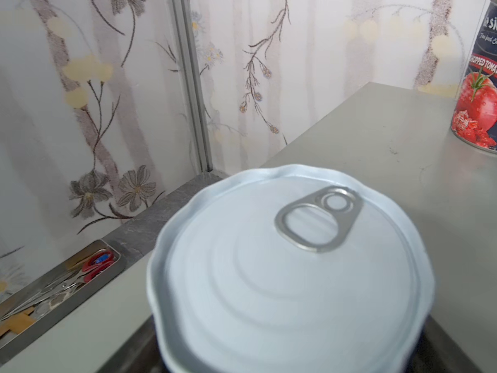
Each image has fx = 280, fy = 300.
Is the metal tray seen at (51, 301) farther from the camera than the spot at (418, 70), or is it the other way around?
metal tray seen at (51, 301)

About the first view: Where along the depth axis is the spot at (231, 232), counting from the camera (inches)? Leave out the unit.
3.6

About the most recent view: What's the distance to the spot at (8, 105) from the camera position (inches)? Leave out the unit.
20.5

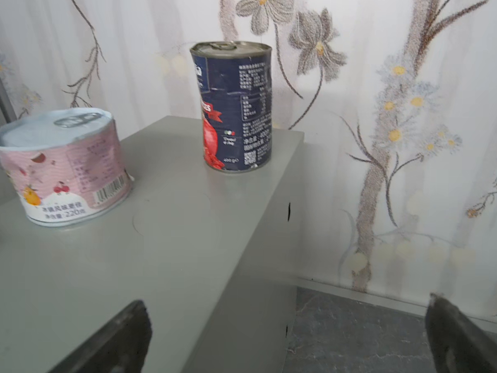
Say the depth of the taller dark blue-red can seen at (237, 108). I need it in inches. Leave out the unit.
9.8

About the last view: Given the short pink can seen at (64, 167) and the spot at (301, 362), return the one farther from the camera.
spot at (301, 362)

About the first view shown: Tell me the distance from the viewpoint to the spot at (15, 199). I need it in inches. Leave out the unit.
22.9

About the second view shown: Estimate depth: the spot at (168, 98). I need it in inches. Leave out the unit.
21.9

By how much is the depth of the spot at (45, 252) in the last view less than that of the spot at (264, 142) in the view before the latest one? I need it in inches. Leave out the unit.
19.6

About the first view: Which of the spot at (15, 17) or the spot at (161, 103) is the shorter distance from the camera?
spot at (15, 17)

